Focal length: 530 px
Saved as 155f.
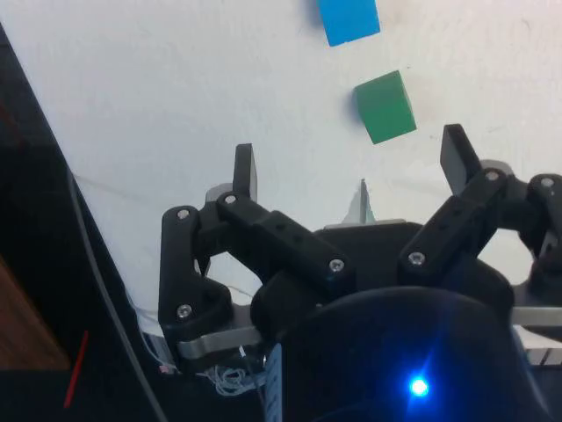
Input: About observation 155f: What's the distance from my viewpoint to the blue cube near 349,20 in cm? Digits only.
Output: 49.2
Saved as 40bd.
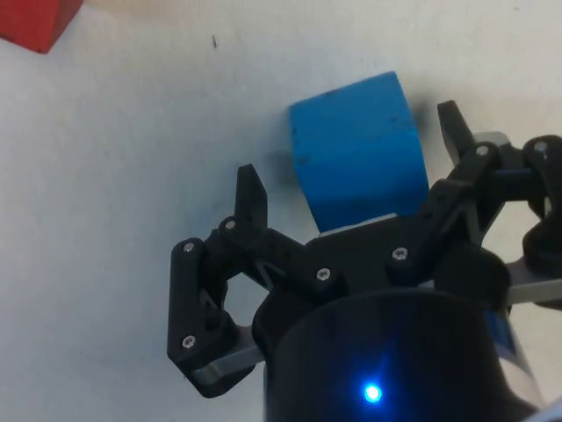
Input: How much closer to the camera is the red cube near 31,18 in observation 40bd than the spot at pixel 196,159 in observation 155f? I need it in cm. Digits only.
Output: 50.9
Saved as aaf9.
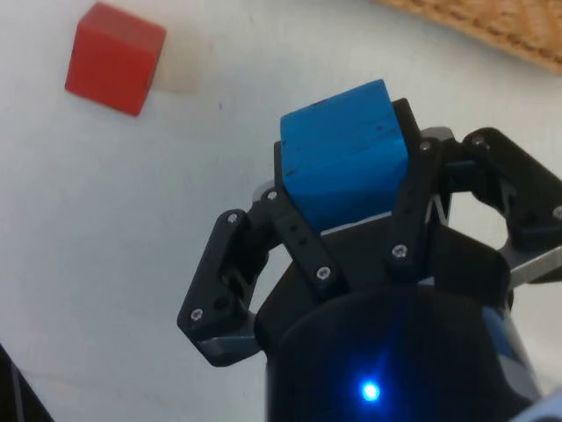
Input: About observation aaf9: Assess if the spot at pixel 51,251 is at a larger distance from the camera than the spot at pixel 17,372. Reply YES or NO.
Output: NO
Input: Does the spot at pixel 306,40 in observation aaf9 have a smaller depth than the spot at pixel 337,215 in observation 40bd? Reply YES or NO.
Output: NO
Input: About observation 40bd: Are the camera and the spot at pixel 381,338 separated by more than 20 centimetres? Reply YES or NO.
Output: NO
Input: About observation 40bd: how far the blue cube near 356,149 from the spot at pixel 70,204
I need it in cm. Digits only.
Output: 16.4
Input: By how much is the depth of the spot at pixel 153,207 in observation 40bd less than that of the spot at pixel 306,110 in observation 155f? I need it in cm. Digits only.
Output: 33.6
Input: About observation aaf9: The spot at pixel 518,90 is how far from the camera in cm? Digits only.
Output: 41.1
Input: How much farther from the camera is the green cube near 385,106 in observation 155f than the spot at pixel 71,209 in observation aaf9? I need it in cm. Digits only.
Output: 8.7
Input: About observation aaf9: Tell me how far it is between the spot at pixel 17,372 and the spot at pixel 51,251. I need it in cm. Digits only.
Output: 20.3
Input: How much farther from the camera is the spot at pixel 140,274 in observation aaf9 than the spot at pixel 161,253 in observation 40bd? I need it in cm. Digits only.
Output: 21.3
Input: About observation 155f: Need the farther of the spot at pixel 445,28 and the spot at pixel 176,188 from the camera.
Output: spot at pixel 176,188
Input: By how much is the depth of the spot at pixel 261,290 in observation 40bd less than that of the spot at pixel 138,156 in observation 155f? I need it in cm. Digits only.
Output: 34.9
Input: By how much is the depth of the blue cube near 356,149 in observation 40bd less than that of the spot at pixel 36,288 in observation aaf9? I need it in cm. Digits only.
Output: 32.8
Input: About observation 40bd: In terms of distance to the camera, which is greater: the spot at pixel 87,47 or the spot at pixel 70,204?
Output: spot at pixel 70,204
